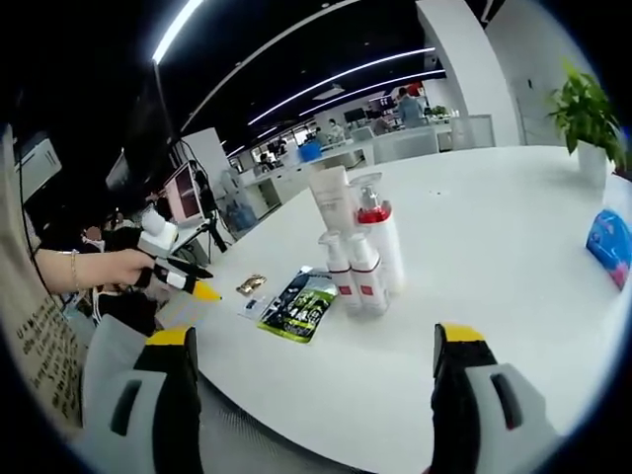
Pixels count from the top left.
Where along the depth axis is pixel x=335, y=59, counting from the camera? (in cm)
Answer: 296.4 cm
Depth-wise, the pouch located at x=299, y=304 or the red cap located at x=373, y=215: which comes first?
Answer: the red cap
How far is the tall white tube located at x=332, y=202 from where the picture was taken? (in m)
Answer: 0.251 m
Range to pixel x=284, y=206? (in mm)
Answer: 970 mm
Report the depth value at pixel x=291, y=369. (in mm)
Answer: 221 mm
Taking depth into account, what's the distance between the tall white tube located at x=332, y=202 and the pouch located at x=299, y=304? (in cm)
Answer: 17.5 cm
